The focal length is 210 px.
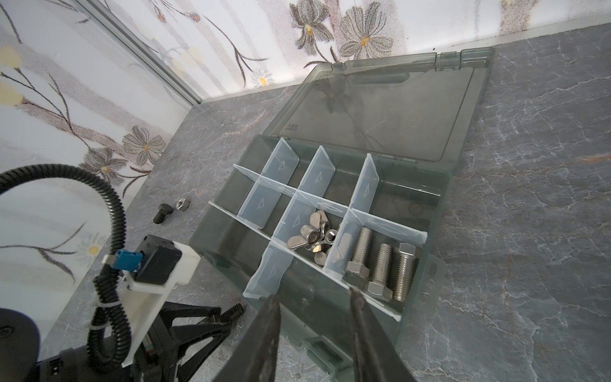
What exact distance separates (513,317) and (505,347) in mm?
22

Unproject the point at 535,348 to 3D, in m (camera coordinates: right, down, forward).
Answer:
(0.168, 0.117, 0.163)

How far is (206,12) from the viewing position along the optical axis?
0.464 meters

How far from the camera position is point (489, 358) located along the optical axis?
17.0 cm

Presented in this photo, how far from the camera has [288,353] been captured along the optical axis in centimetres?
23.8

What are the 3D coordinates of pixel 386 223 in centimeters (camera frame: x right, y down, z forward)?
(6.8, 3.5, 20.0)

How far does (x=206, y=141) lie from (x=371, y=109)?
42.1cm

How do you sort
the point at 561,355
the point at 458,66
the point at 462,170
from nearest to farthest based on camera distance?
the point at 561,355, the point at 462,170, the point at 458,66

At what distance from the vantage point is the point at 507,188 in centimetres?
21.6

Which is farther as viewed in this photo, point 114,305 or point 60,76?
point 60,76

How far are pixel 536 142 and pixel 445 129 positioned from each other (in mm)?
85

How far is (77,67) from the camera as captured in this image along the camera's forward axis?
0.517m

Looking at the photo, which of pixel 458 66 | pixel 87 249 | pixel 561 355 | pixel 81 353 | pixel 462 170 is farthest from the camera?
pixel 87 249

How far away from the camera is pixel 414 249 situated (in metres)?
0.204

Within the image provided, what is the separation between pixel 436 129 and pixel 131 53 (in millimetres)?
783

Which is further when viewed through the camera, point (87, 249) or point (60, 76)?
point (87, 249)

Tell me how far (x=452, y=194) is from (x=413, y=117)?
0.386 feet

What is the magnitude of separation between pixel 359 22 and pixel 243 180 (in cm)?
32.8

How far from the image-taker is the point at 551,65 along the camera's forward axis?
0.825 feet

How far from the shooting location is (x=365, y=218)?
0.733 feet

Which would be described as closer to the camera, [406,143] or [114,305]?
[114,305]

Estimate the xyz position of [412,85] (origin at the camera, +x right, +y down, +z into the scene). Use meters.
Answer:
(0.149, -0.139, 0.327)

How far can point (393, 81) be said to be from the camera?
34.8 cm
